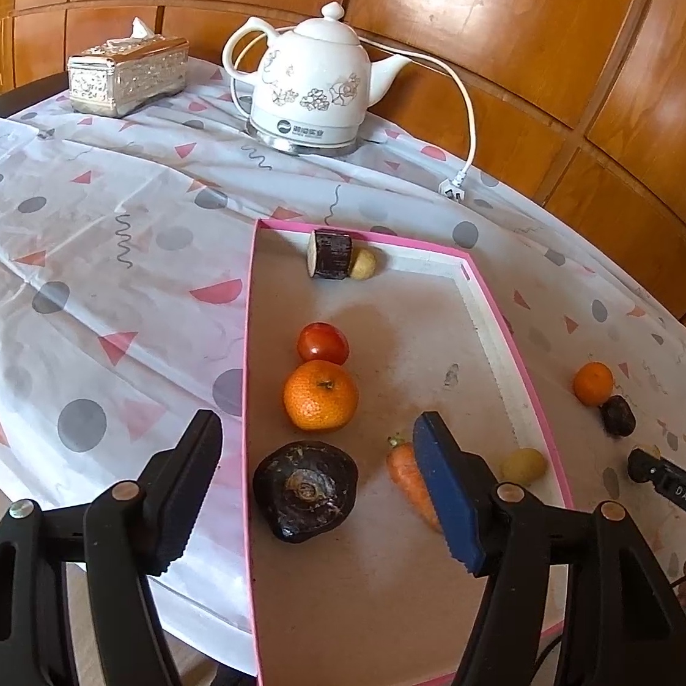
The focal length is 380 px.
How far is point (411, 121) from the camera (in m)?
0.50
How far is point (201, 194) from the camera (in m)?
0.33
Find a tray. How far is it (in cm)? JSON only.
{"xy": [372, 601], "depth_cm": 14.5}
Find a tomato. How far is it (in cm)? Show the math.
Pixel: (320, 342)
Edge pixels: (298, 339), (348, 345)
Size in pixels = sqrt((348 - 298)^2 + (345 - 339)^2) = 50 px
Physical size: about 3.0 cm
Depth = focal length * physical size / size in pixels = 380 * 3.0 / 50 = 22.8 cm
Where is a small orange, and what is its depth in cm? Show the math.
Pixel: (320, 397)
Edge pixels: (283, 395), (357, 395)
Size in pixels = 357 - 283 = 74 px
Physical size: about 3.8 cm
Depth = focal length * physical size / size in pixels = 380 * 3.8 / 74 = 19.5 cm
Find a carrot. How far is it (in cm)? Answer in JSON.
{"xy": [402, 466], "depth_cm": 18.1}
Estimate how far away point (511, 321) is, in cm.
31.9
